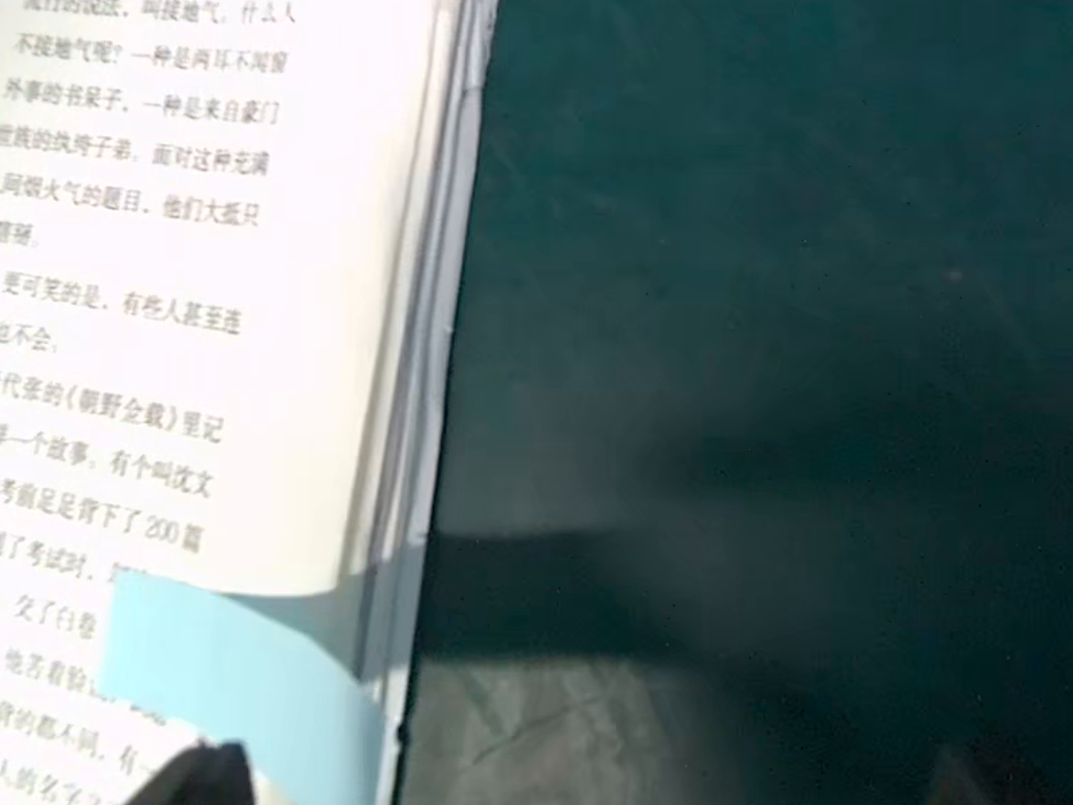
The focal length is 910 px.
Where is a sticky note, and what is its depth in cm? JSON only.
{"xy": [227, 637], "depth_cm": 15.3}
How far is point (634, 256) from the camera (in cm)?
14.2
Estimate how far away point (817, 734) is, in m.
0.124
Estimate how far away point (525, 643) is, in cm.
14.2
